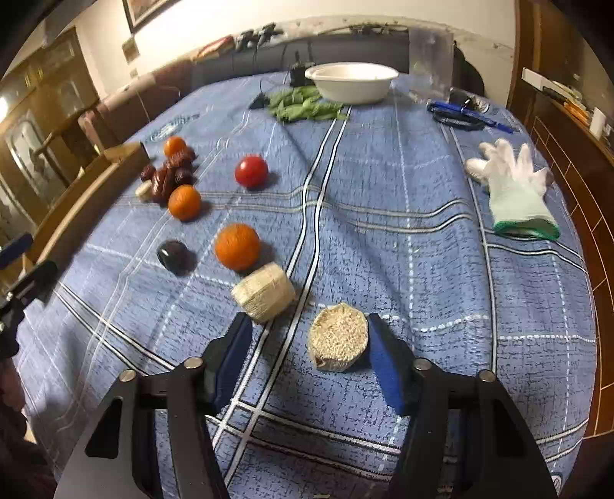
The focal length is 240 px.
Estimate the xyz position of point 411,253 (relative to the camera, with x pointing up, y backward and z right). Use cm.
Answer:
(0.2, -14.2, 6.9)

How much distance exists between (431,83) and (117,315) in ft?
1.684

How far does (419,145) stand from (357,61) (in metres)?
1.054

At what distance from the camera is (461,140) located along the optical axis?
0.715 ft

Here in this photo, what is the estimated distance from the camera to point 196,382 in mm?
64

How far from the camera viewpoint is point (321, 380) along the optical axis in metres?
0.107

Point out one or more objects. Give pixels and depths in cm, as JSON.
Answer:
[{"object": "table", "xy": [422, 238], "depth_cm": 14.5}]

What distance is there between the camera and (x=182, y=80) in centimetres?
121.5

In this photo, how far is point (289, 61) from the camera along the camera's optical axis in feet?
3.106

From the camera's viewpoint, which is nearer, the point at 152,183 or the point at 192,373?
the point at 192,373

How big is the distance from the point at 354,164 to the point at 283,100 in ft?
0.654

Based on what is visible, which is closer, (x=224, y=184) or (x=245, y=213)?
(x=245, y=213)

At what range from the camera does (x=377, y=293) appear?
126 mm

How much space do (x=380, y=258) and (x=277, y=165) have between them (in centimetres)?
13.6

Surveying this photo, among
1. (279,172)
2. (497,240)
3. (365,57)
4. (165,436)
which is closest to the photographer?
(165,436)

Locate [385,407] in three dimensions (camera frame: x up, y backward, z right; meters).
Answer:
(-0.072, -0.091, 0.038)

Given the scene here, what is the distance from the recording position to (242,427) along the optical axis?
93 millimetres

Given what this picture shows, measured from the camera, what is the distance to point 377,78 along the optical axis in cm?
23.8
